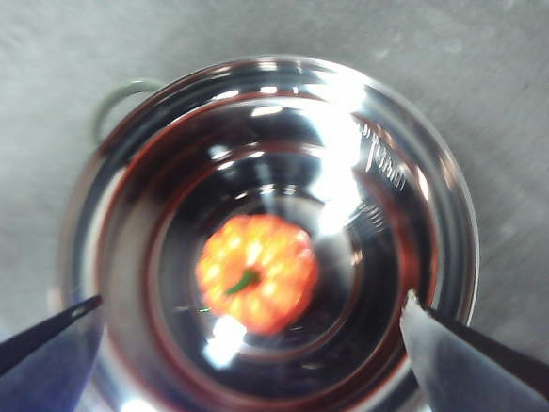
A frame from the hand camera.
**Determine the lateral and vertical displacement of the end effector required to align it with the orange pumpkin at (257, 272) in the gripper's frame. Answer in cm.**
0.2 centimetres to the right, 5.1 centimetres down

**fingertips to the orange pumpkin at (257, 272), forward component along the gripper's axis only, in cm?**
~11.9 centimetres

